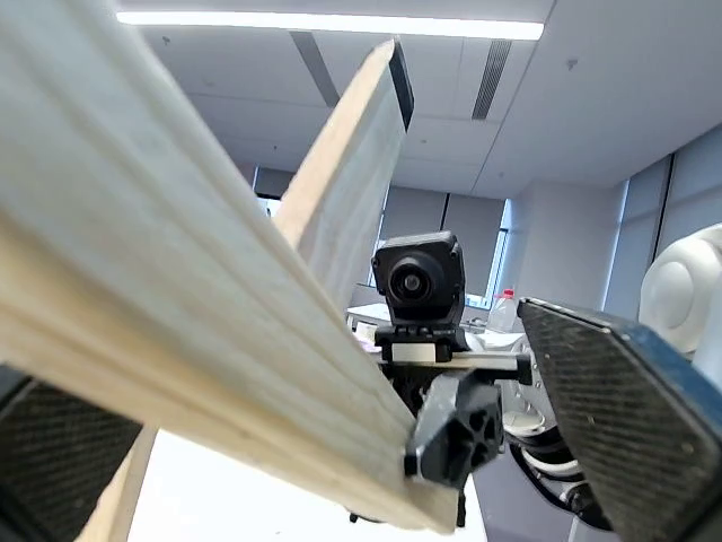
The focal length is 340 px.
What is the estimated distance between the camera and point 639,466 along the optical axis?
7.2 cm

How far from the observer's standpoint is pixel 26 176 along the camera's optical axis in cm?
8.4

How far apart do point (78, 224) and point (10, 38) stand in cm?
5.2

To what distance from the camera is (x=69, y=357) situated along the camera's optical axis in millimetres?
84

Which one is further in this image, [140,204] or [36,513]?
[140,204]

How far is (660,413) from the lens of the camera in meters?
0.066

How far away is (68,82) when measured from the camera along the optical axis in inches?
3.75

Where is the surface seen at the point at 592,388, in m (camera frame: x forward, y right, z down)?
(0.080, 0.055, 0.024)

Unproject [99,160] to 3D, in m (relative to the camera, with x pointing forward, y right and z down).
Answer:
(0.097, -0.073, -0.036)

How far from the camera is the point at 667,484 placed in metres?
0.065

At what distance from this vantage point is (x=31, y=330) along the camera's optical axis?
0.099 m

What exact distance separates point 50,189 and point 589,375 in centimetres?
14.1

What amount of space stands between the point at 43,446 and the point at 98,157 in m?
0.075

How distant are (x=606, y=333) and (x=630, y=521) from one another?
0.042 m

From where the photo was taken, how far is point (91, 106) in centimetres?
9.9

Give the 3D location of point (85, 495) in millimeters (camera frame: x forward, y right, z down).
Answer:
(85, -69, 52)

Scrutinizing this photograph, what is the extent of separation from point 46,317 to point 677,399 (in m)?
0.154

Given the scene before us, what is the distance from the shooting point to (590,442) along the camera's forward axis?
3.26 inches

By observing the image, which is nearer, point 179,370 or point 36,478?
point 36,478

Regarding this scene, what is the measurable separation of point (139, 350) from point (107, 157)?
58 mm
